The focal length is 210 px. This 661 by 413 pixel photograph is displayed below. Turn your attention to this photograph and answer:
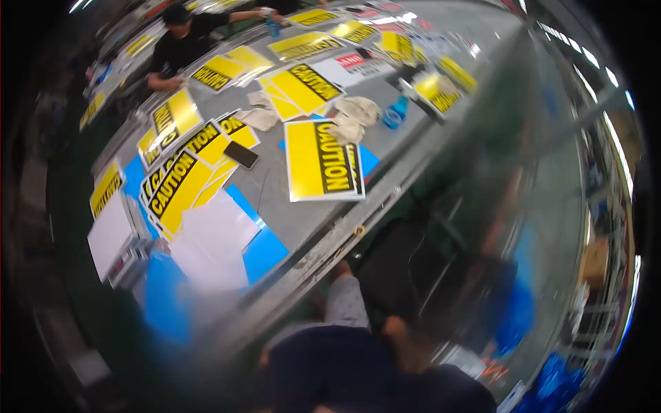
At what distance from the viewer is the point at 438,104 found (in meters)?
0.948

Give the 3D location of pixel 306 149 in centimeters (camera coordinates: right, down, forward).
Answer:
(-7.2, -23.1, 80.9)

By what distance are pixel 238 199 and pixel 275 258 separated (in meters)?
0.275

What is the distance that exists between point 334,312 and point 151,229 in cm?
84.9

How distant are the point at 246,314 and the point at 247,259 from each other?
202 millimetres

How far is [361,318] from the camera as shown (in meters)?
0.601

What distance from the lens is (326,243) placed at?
768 mm

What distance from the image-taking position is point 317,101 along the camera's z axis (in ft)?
2.891

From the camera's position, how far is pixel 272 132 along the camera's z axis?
842 millimetres

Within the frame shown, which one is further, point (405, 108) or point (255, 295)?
point (405, 108)

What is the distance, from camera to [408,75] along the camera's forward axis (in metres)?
1.008

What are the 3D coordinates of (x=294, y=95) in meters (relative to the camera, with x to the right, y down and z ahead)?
(-0.138, -0.520, 0.874)

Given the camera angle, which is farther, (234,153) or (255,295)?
(234,153)

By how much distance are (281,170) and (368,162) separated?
13.60 inches

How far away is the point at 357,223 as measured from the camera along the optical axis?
2.490ft

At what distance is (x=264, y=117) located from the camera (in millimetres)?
847

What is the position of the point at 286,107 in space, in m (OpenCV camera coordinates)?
(-0.168, -0.451, 0.859)

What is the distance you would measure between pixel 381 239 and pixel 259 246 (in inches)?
25.47

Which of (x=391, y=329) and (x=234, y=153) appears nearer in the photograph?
(x=391, y=329)

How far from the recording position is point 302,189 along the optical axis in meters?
0.781

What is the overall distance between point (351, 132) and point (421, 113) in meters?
0.451
